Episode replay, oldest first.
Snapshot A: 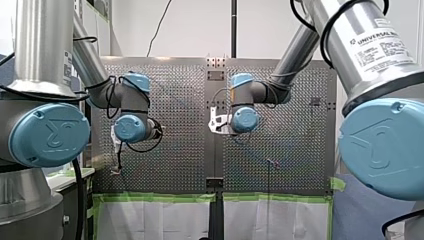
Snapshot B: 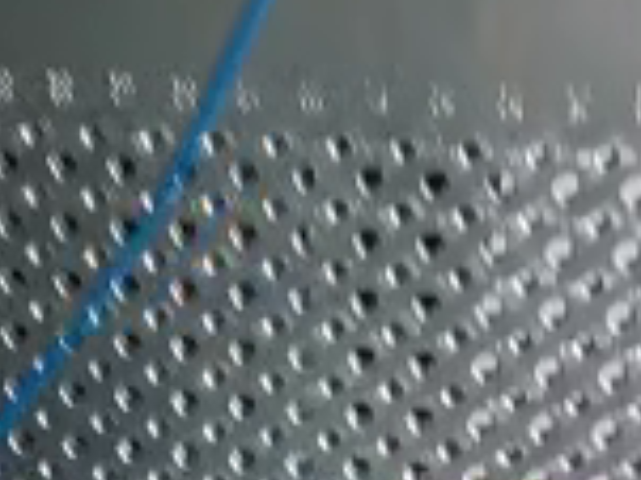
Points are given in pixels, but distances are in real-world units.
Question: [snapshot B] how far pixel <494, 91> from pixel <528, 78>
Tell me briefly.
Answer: Pixel <494, 91> and pixel <528, 78> are 1.0 centimeters apart.

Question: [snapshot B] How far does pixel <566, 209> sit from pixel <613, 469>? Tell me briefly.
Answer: The distance of pixel <613, 469> from pixel <566, 209> is about 9.0 centimeters.

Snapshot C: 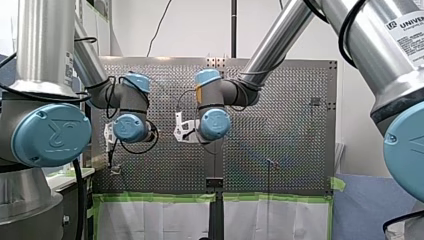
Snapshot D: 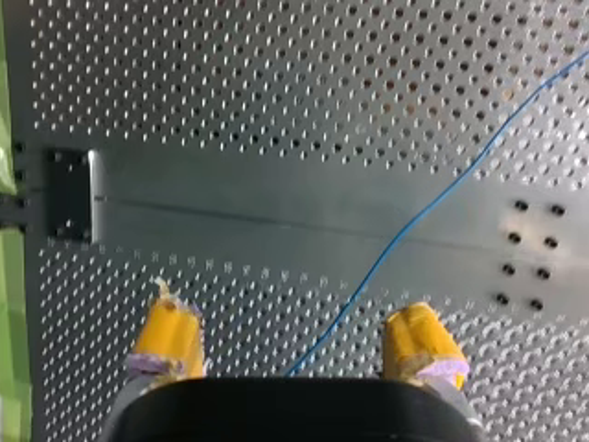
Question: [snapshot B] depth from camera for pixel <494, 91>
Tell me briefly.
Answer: Pixel <494, 91> sits 39.3 centimeters from the camera.

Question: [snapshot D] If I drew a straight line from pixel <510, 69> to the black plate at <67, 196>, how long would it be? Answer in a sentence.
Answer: From pixel <510, 69> to the black plate at <67, 196> it is 44.3 centimeters.

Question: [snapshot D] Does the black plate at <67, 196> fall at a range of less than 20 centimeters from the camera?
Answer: No

